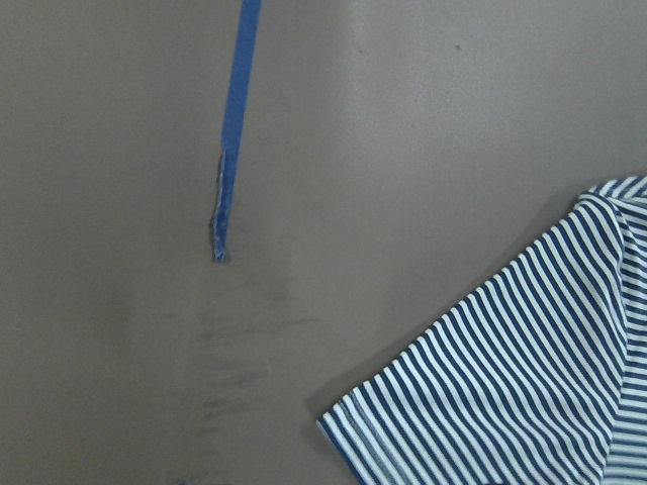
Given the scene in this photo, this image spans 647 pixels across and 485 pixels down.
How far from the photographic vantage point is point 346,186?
252 millimetres

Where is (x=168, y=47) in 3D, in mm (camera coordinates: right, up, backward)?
(-79, 101, -240)

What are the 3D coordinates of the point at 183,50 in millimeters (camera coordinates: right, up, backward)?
(-72, 100, -241)

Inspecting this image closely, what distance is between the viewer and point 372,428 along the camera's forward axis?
0.769 ft

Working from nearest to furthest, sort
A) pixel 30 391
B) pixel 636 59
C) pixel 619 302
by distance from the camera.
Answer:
pixel 30 391, pixel 619 302, pixel 636 59

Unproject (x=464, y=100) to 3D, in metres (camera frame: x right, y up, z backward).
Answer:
(0.081, 0.084, -0.272)

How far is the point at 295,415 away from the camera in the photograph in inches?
9.23

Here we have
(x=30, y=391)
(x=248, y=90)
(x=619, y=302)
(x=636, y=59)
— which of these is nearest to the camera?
(x=30, y=391)

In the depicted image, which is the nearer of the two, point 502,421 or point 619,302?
point 502,421

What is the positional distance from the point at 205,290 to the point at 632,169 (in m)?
0.268

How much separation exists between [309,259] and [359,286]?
0.099ft

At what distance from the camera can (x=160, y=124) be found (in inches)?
9.26

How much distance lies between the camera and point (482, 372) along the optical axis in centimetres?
25.0

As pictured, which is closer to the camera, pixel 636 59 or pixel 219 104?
pixel 219 104

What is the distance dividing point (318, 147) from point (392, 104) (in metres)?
0.050

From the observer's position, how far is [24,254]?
21.7cm

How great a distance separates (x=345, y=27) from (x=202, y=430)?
0.224 metres

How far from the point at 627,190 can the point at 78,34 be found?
316mm

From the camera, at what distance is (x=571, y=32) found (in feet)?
0.958

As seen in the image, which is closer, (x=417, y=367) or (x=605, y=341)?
(x=417, y=367)

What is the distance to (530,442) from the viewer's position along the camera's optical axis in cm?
24.6

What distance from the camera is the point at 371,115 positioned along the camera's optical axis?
259mm

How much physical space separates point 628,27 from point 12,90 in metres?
0.360
